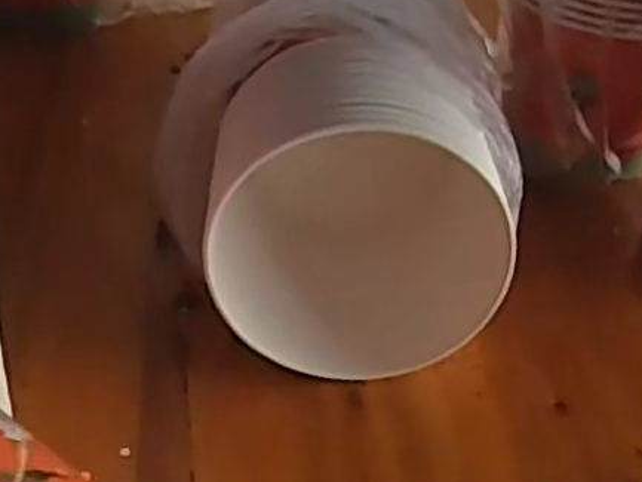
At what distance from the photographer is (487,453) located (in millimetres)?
515

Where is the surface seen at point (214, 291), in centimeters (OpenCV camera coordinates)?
(-5.8, 2.7, 51.0)

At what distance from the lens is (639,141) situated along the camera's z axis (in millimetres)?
731

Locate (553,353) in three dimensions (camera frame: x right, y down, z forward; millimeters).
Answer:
(146, 71, 590)

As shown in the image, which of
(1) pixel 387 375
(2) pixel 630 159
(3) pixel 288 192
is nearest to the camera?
(1) pixel 387 375

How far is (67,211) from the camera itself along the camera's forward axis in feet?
2.109

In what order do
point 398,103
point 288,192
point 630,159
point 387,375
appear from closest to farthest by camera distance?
point 398,103 < point 387,375 < point 288,192 < point 630,159

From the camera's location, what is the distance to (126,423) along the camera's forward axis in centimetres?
51.2

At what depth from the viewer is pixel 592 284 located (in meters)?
0.679

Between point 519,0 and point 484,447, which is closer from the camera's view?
point 484,447

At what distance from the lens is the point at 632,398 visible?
0.561m

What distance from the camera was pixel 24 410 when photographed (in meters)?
0.512

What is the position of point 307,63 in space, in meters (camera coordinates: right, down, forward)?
(-0.008, -0.101, 0.537)

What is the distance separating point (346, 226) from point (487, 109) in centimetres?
14.1

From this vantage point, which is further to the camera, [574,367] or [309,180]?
[309,180]

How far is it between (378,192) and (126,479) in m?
0.278

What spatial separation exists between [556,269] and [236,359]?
0.882ft

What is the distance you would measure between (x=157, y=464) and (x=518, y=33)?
43.2 centimetres

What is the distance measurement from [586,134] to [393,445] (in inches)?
12.27

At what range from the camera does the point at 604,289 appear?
2.191ft

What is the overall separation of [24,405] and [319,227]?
0.734ft

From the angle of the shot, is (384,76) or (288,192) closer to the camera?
(384,76)

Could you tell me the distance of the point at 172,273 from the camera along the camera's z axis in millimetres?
614
